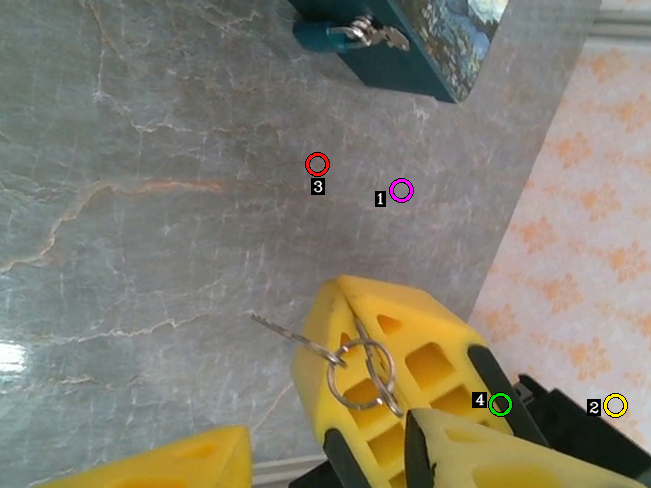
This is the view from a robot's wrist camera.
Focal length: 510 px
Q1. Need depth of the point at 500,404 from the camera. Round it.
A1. about 5 inches

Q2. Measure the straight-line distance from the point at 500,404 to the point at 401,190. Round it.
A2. about 14 inches

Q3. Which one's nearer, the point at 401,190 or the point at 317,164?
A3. the point at 317,164

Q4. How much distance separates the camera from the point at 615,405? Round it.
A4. about 25 inches

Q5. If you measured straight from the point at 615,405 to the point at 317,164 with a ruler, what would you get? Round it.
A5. about 21 inches

